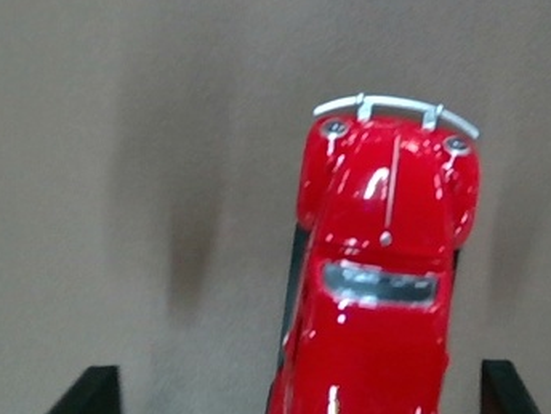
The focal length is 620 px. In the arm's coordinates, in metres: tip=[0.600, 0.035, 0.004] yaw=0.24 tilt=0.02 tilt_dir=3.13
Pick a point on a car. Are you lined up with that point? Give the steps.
Car: at (390, 182)
Going straight down, the gripper lands at: (304, 376)
Error right in the picture ≈ 0.022 m
Error up in the picture ≈ 0.055 m
Picture right, in the arm's axes = (cos(yaw), sin(yaw)) = (cos(0.24), sin(0.24)) = (0.971, 0.238)
Picture up, in the arm's axes = (-sin(yaw), cos(yaw)) = (-0.238, 0.971)
Move = error right × picture right + error up × picture up = 0.022 × (0.971, 0.238) + 0.055 × (-0.238, 0.971) = (0.008, 0.059) m
Goal = tip + move = (0.600, 0.035) + (0.008, 0.059) = (0.608, 0.094) m
Length of the move = √(0.008² + 0.059²) = 0.060 m
Lined up (within 0.02 m)? 0.060 ≥ 0.02, so no
